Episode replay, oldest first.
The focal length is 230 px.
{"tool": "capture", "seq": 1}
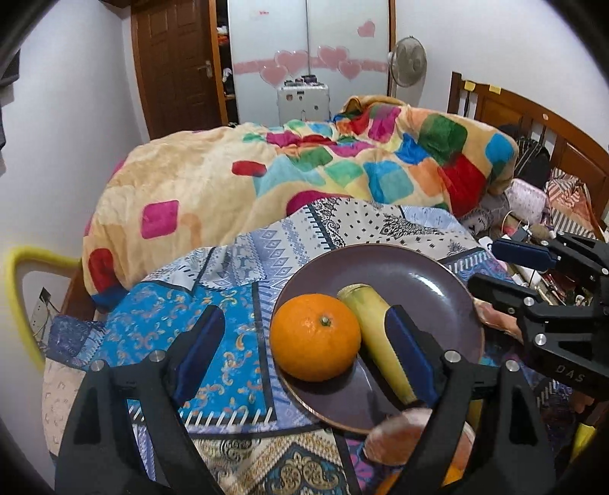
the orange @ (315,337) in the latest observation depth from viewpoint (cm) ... 14
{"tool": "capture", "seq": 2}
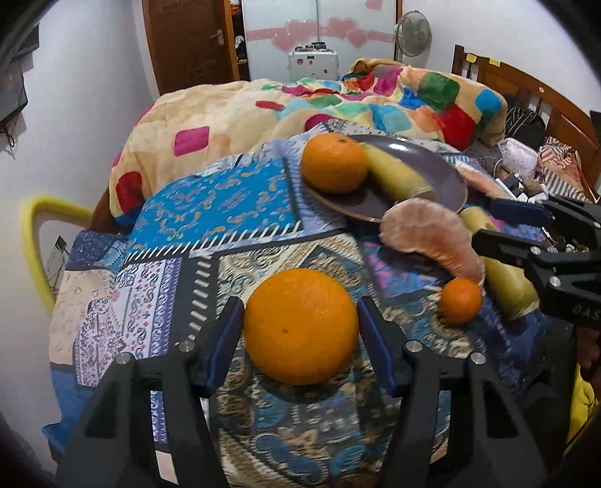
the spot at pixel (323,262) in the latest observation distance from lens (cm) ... 19
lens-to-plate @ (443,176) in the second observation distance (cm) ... 24
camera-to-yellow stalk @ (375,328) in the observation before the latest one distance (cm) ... 17
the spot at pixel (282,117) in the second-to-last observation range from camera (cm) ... 145
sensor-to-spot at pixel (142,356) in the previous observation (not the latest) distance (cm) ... 18
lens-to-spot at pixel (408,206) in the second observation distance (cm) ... 16
